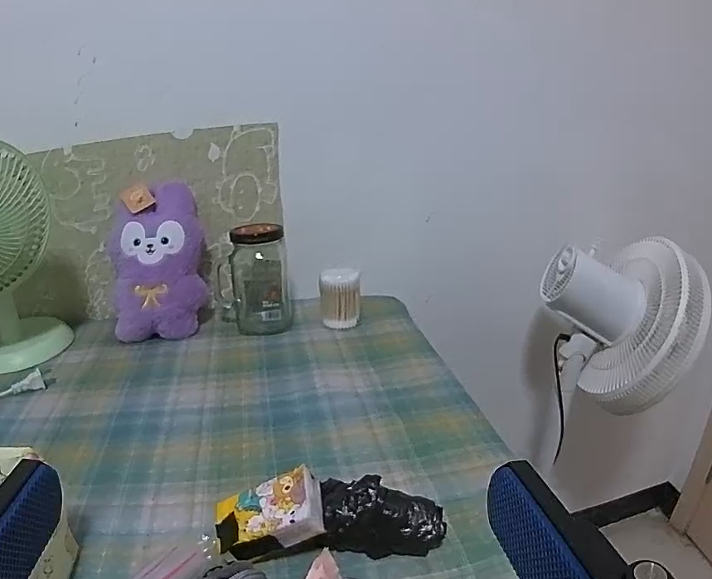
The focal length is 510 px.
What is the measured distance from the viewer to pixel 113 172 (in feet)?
2.253

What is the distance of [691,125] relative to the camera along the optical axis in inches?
33.69

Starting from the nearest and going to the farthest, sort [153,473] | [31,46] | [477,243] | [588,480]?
[153,473] → [31,46] → [477,243] → [588,480]

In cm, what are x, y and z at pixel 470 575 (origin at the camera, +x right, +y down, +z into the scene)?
(8.3, 18.7, 29.8)

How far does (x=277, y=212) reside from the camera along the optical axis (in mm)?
758

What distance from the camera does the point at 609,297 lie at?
0.694m

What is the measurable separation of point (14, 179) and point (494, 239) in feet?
2.372

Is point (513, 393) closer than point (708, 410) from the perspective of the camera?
Yes

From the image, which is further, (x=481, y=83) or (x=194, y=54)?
(x=481, y=83)

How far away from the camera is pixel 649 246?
2.435 ft

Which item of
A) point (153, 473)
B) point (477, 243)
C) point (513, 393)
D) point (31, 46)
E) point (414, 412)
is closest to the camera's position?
point (153, 473)

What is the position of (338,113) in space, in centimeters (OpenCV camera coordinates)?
(-2.0, -26.2, 73.1)

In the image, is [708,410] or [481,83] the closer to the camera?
[481,83]

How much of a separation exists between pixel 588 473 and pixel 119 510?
1.087 metres

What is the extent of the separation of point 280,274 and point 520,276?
0.436 m

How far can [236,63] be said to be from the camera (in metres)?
0.678

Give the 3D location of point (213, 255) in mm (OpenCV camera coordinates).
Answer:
(-215, -54, 756)

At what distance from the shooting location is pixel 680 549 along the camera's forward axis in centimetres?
105.9

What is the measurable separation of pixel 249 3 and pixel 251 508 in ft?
2.180

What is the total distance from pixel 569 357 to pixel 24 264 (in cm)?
79.4

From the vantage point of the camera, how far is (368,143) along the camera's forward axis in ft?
2.470

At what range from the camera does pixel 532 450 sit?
1007 mm

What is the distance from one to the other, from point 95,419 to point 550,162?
787mm
